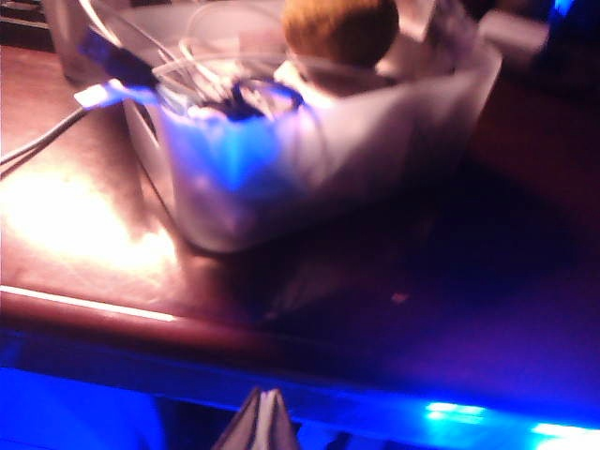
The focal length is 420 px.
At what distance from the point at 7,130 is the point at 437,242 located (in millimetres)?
309

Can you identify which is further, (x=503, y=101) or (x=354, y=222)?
(x=503, y=101)

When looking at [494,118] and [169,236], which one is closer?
[169,236]

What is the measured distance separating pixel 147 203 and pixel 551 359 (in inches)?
9.63

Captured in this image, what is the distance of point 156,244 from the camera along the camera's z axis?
246mm

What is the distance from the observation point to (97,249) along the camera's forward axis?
0.24m

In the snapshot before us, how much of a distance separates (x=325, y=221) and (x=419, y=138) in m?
0.08

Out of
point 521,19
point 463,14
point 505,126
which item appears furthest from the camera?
point 521,19

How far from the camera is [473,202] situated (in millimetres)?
302

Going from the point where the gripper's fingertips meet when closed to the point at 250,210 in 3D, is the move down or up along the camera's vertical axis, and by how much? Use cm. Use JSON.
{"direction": "up", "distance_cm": 4.6}

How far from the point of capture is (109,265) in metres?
0.23

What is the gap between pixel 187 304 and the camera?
219 millimetres

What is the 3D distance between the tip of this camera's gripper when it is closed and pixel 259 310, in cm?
12.7

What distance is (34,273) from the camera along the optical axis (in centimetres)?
22.4

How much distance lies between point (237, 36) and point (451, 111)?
0.530ft

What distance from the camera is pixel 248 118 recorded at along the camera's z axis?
19.3 cm

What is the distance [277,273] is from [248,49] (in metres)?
0.18

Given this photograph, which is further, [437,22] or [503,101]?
[503,101]

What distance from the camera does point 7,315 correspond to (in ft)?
0.69

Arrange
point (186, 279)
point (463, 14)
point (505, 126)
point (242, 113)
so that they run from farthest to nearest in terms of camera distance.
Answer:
point (505, 126) > point (463, 14) > point (186, 279) > point (242, 113)

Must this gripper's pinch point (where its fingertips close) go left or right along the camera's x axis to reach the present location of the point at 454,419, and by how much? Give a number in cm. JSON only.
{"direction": "right", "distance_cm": 7.9}

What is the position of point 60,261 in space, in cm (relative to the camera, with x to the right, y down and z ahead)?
(-13.3, 1.9, 23.1)

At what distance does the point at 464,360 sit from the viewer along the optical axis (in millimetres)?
213

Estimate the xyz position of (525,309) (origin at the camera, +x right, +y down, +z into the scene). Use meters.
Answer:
(0.121, 0.047, 0.239)

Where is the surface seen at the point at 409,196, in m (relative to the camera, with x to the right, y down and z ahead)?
(0.071, -0.021, 0.299)

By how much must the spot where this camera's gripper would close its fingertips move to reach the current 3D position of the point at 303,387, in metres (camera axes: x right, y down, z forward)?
(0.007, 0.040, 0.112)

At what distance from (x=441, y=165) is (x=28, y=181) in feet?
0.90
